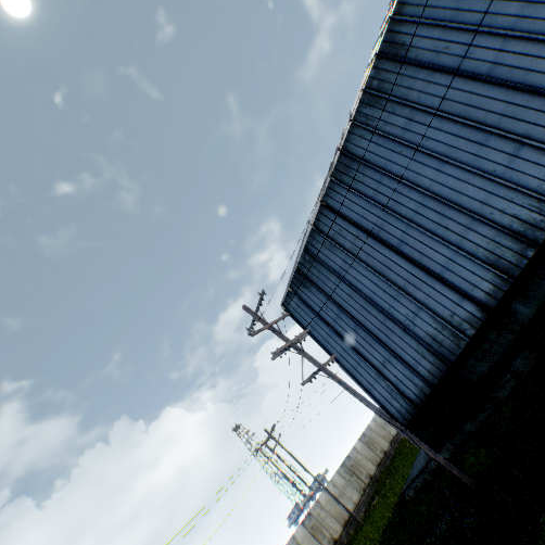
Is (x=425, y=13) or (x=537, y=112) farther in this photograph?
(x=425, y=13)

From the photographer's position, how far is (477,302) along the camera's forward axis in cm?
1338

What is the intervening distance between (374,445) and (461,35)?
36.0 metres

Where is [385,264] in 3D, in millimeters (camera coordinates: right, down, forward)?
(5412, -397, 16283)

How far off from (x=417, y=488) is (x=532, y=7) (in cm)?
1966

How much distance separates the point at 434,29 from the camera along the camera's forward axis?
1337 centimetres

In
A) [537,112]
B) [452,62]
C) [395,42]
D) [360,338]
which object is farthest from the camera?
[360,338]

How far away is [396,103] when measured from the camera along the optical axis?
48.9 feet

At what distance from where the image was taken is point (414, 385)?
628 inches

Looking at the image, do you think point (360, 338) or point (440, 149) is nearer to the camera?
point (440, 149)

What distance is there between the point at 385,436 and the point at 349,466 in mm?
6507

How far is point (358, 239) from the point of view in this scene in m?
17.3

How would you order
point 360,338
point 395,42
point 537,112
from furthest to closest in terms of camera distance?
1. point 360,338
2. point 395,42
3. point 537,112

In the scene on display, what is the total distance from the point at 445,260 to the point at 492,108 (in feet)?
18.9

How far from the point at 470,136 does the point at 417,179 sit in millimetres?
2475

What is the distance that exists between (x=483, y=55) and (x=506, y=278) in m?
8.07

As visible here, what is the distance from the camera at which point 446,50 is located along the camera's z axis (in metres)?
13.1

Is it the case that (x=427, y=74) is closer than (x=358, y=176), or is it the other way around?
(x=427, y=74)

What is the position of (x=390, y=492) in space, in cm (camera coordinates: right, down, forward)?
(778, 1434, 2285)

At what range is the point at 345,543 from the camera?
26.7 m

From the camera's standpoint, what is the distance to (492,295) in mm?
13001

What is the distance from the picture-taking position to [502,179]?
40.3ft

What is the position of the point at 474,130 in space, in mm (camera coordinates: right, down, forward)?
(7613, -5301, 12751)
